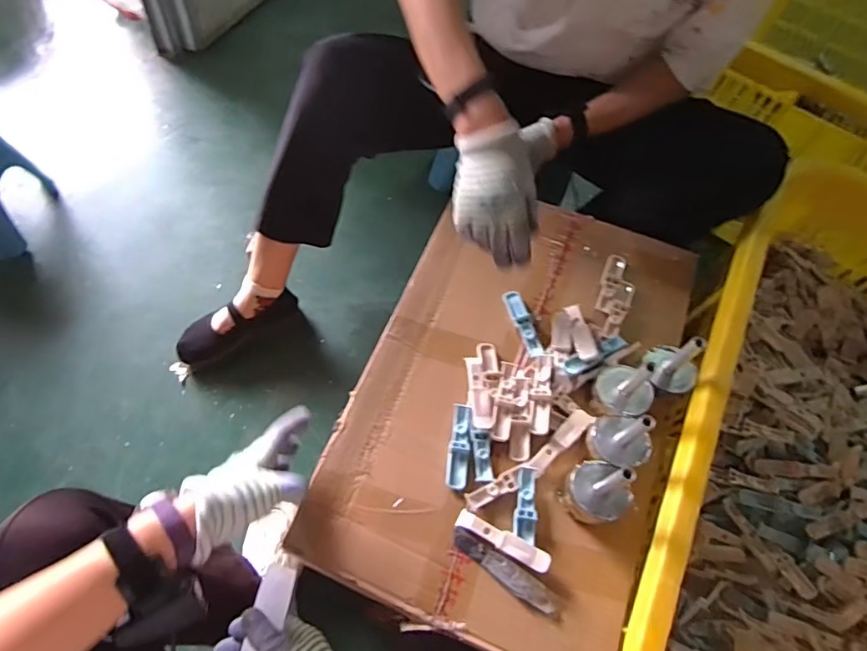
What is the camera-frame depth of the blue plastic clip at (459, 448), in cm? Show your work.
Edge pixels: (463, 404), (456, 492)
Actual size across the view: about 10.0 cm
Size in the image = sqrt((463 - 456)^2 + (492 - 404)^2) = 88 px
Focal length: about 520 px
Depth = focal length * actual size / size in the image = 520 * 10.0 / 88 = 59.1 cm
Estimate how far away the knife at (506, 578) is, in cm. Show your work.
Edge pixels: (453, 532), (559, 611)
Actual size across the view: about 13.7 cm
Size in the image = sqrt((559 - 453)^2 + (611 - 532)^2) = 132 px
Depth = focal length * actual size / size in the image = 520 * 13.7 / 132 = 54.0 cm
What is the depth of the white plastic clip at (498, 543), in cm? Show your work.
Edge pixels: (456, 519), (549, 568)
Actual size across the view: about 11.0 cm
Size in the image = sqrt((549 - 456)^2 + (568 - 519)^2) = 105 px
Depth = focal length * actual size / size in the image = 520 * 11.0 / 105 = 54.5 cm
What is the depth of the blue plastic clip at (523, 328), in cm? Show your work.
Edge pixels: (509, 291), (540, 356)
Actual size across the view: about 9.2 cm
Size in the image = sqrt((540 - 509)^2 + (356 - 291)^2) = 72 px
Depth = focal length * actual size / size in the image = 520 * 9.2 / 72 = 66.4 cm
